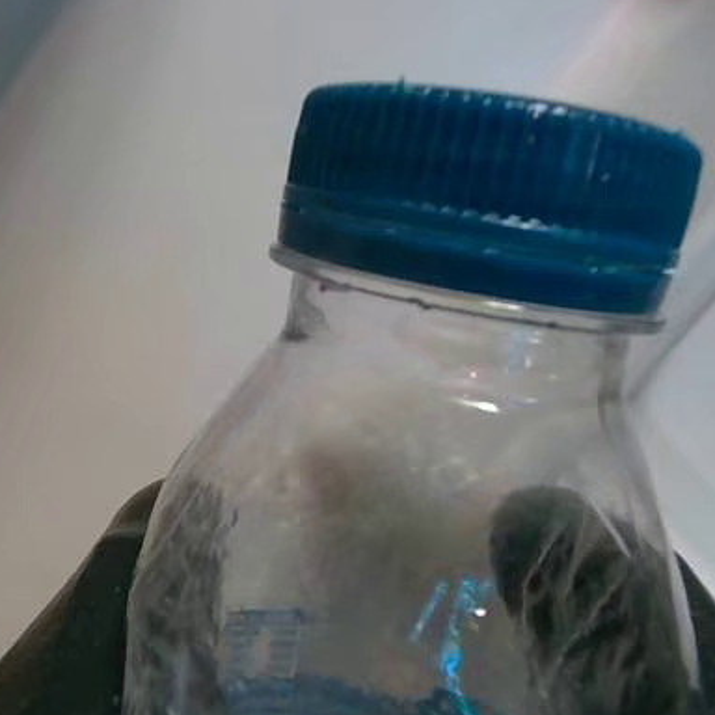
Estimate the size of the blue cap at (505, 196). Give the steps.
Physical span ≈ 3.4 cm
Edges: (293, 156), (684, 230)
Span in the image = sqrt((684 - 293)^2 + (230 - 156)^2) = 398 px
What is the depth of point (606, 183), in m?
0.058
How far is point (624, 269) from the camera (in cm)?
6.1
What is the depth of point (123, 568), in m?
0.073
